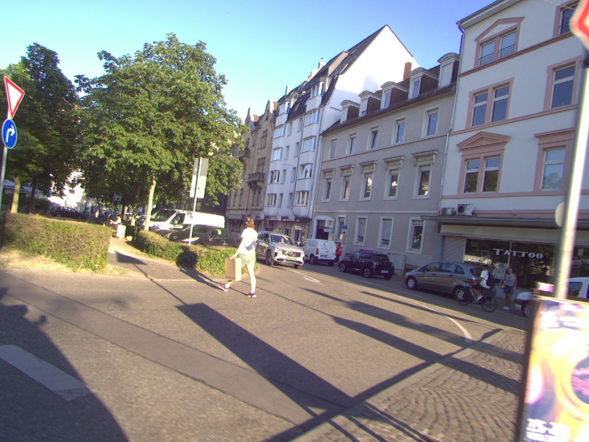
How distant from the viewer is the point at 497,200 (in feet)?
65.8

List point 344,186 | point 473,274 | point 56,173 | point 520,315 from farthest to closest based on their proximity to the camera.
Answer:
1. point 344,186
2. point 56,173
3. point 473,274
4. point 520,315

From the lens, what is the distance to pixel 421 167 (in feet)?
83.1

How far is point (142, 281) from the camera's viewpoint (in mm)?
8193

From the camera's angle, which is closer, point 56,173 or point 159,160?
point 159,160

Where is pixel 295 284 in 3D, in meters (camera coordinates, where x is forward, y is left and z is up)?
(12.18, -0.03, -2.03)

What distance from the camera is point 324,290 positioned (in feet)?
39.3

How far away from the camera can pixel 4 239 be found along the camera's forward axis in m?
9.45

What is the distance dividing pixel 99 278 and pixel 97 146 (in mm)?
8327

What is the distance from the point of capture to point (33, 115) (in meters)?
19.1

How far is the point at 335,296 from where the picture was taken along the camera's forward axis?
10942 millimetres

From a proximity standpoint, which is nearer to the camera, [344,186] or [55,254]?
[55,254]

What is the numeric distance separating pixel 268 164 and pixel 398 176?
24734 mm

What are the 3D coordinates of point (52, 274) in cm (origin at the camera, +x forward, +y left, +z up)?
(723, 483, -103)

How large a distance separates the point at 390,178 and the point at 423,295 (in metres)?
13.2

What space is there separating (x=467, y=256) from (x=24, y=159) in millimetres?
25935

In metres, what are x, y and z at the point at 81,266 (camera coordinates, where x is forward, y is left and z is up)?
(8.02, 4.71, -0.96)

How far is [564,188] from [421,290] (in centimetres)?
775

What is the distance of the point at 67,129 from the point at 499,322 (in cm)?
2245

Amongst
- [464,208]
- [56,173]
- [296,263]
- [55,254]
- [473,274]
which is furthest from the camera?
[56,173]

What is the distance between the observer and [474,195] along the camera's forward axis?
69.8ft

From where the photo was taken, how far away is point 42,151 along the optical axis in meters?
19.6
